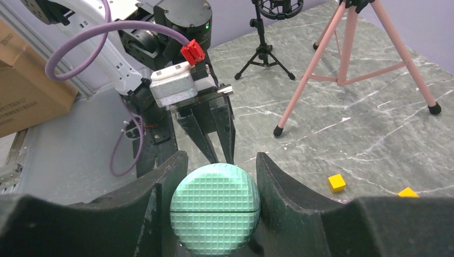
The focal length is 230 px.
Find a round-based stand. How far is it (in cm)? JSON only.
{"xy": [214, 204], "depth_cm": 10.1}
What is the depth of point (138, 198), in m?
0.073
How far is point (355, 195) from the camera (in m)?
0.453
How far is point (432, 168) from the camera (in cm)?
44.8
